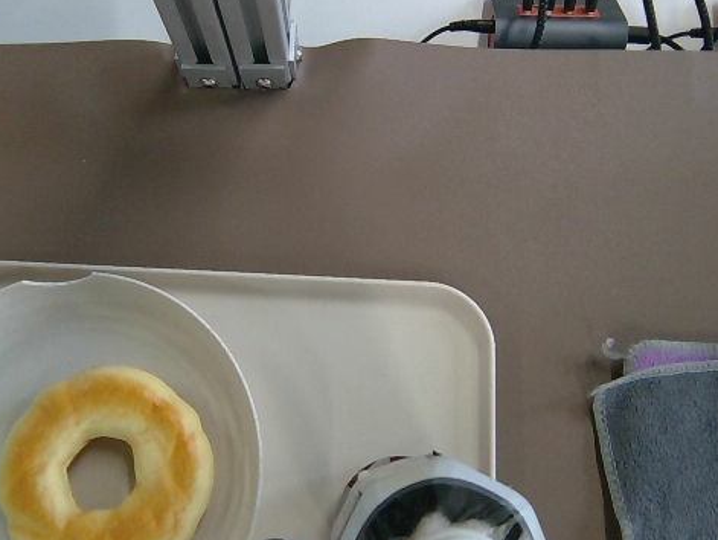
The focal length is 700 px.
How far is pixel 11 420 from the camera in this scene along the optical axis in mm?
362

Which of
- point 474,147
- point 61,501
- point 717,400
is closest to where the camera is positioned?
point 61,501

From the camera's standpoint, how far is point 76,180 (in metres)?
0.402

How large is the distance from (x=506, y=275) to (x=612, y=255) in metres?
0.058

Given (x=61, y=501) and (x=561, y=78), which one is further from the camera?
(x=561, y=78)

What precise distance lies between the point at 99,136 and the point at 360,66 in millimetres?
161

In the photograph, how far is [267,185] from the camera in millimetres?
401

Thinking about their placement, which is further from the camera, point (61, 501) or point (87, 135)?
point (87, 135)

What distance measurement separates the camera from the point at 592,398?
0.372m

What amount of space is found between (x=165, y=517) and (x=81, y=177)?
199mm

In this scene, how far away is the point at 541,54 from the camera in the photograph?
42.3cm

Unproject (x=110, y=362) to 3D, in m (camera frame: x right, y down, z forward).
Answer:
(-0.132, 0.049, 0.368)

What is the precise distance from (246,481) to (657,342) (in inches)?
8.59

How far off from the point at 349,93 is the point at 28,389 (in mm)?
244

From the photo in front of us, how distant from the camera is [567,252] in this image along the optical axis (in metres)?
0.392

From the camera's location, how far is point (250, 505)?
1.098ft

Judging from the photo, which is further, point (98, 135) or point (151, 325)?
point (98, 135)

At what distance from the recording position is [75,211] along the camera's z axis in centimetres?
39.7

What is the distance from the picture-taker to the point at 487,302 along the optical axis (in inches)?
15.13

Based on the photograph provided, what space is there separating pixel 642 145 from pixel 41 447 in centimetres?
35.7

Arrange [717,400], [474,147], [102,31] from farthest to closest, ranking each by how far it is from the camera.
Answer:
1. [102,31]
2. [474,147]
3. [717,400]

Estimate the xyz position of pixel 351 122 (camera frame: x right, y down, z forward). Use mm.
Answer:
(-5, -86, 412)

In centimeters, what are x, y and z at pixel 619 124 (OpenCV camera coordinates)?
(14.9, -8.4, 41.1)
